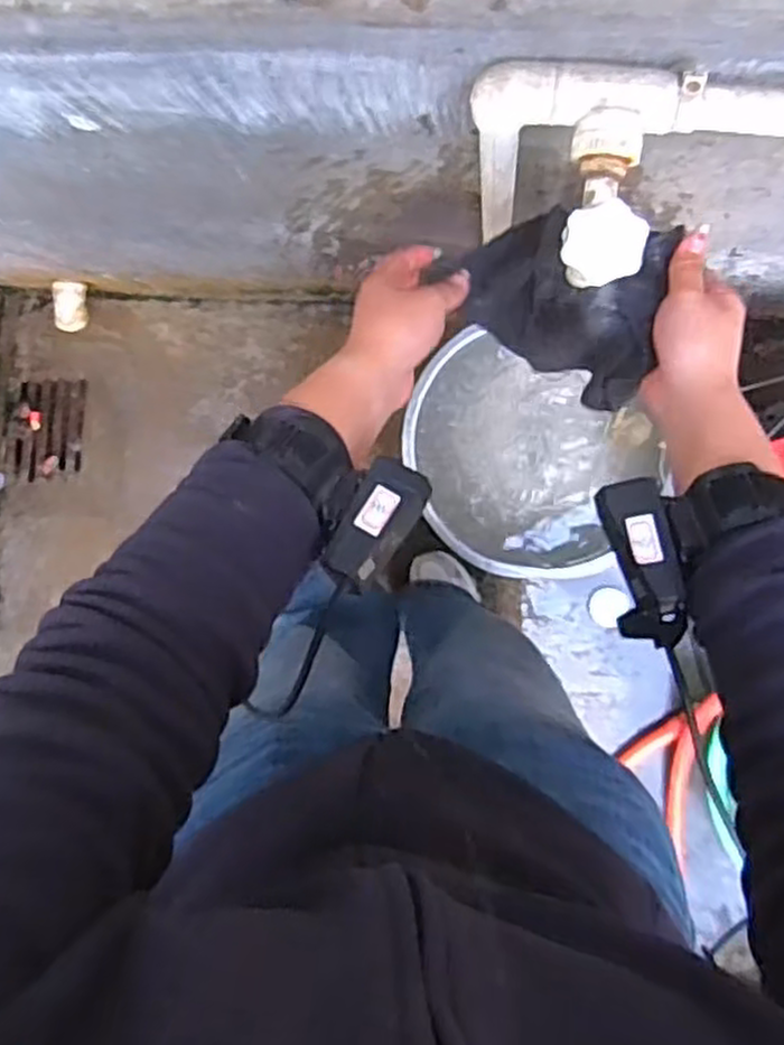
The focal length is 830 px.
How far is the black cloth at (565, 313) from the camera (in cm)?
61.6
